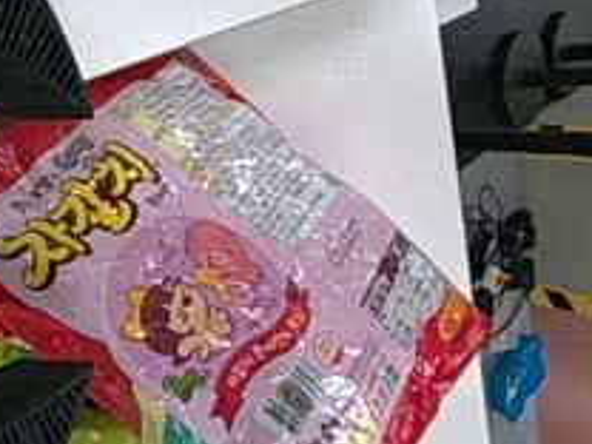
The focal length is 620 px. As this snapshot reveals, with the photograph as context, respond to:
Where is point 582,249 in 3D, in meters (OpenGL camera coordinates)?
(1.014, -0.097, -2.183)

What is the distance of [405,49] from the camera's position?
483 mm

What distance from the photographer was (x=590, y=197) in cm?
210.4

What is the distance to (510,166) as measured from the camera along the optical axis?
2.22 meters

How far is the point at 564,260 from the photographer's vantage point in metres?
2.24

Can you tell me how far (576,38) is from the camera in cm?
248.9

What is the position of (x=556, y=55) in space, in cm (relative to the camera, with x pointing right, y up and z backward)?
(97.2, 62.2, -231.4)

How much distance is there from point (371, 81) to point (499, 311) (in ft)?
6.10

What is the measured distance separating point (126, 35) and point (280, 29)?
14.6 centimetres

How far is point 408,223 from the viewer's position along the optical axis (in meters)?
0.52

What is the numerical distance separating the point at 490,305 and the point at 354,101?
1805 mm

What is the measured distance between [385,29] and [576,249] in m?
1.98

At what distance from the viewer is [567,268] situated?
7.362 feet

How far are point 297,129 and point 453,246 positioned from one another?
0.785 ft

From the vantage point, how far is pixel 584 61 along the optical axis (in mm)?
2322

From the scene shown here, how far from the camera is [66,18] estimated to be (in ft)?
0.80

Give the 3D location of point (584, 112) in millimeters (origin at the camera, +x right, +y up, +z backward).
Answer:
(993, 377, -2127)
